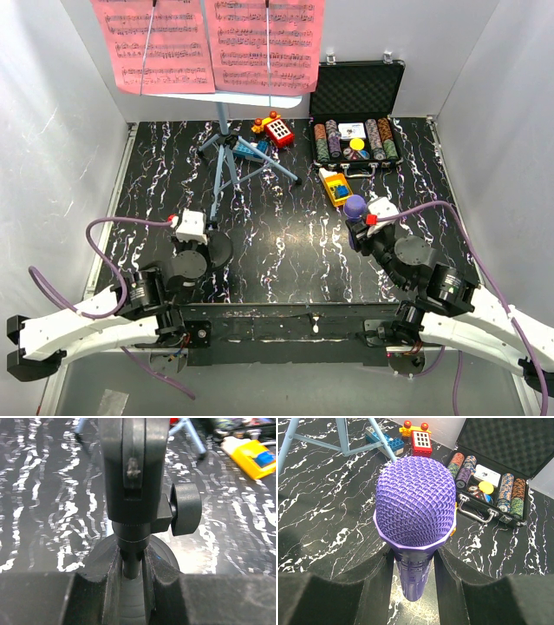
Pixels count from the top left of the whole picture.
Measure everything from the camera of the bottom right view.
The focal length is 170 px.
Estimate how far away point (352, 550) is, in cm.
38.5
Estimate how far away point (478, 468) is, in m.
0.592
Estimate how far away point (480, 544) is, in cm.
46.3
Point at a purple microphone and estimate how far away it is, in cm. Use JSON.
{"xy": [415, 499], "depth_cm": 7.4}
